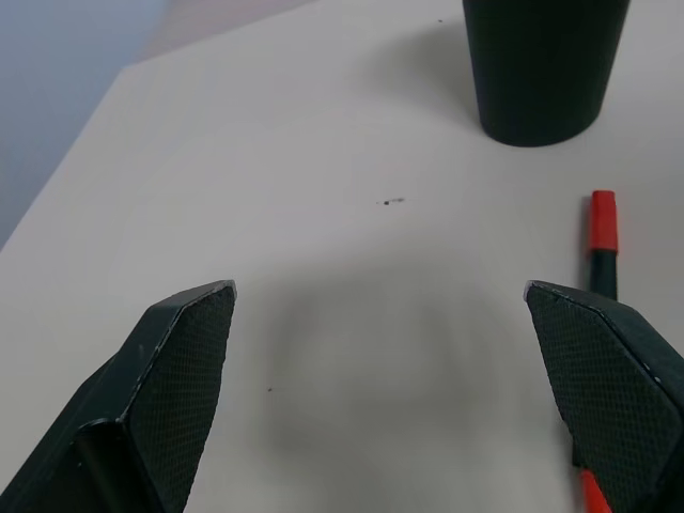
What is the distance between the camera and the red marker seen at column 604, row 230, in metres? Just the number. 0.160
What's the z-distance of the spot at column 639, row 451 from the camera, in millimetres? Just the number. 63
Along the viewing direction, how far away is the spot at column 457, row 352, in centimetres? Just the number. 14.4
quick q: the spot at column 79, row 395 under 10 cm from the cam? yes
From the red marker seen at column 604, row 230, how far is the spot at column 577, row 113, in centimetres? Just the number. 6.5
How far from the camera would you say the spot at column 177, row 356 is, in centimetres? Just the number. 7.0
